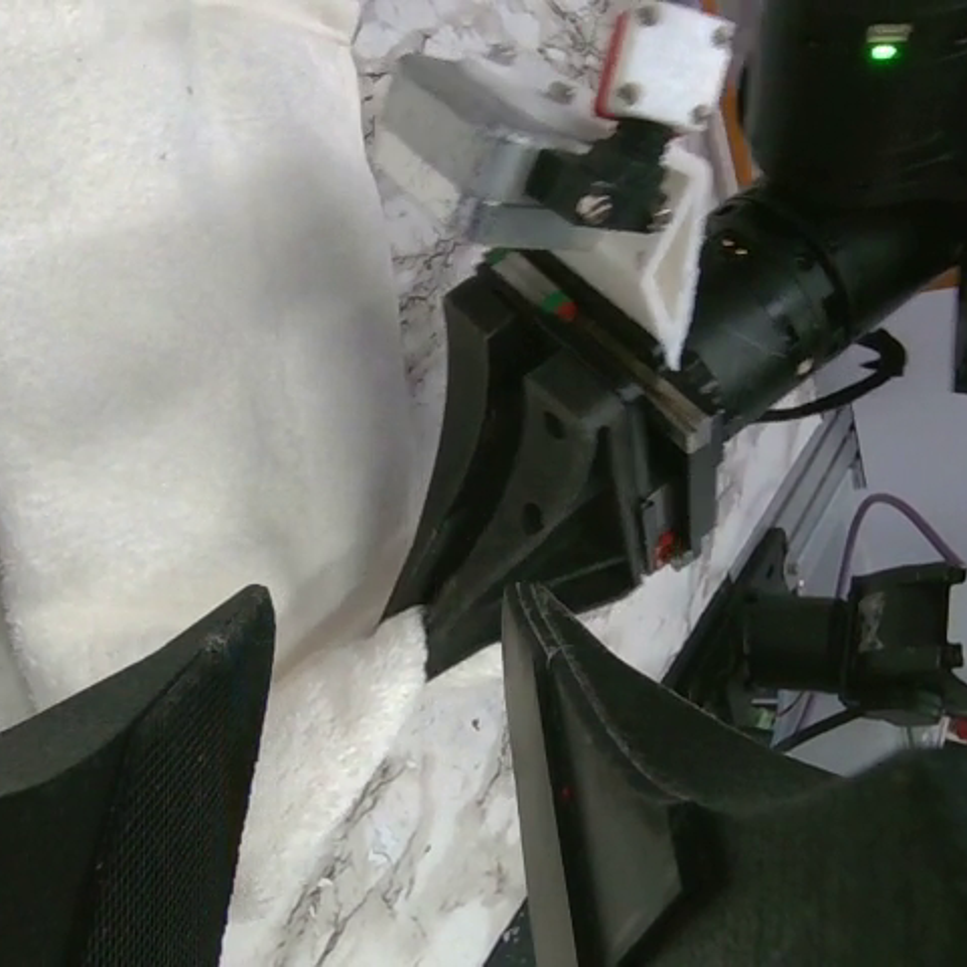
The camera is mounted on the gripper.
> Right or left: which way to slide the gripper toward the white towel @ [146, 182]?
left
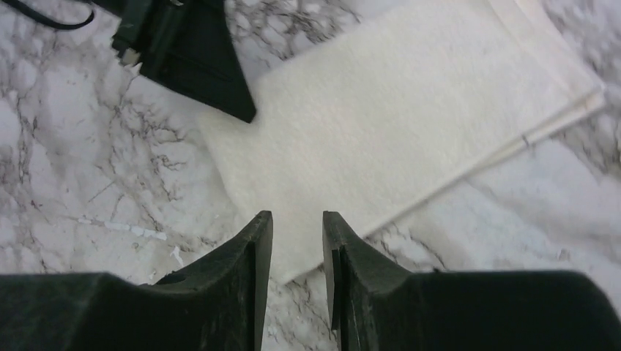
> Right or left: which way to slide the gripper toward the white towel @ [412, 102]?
right
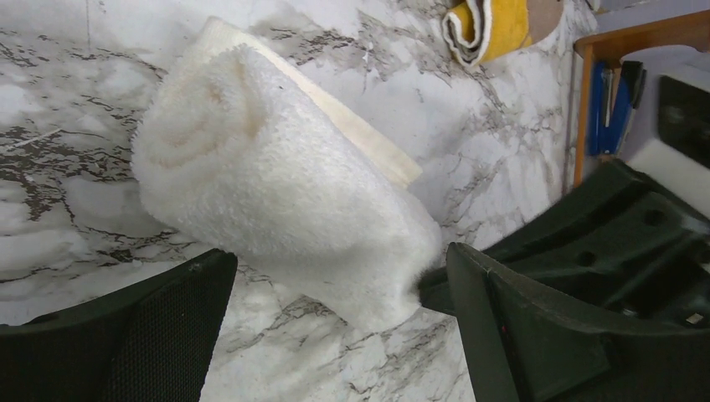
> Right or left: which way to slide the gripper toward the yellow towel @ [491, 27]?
right
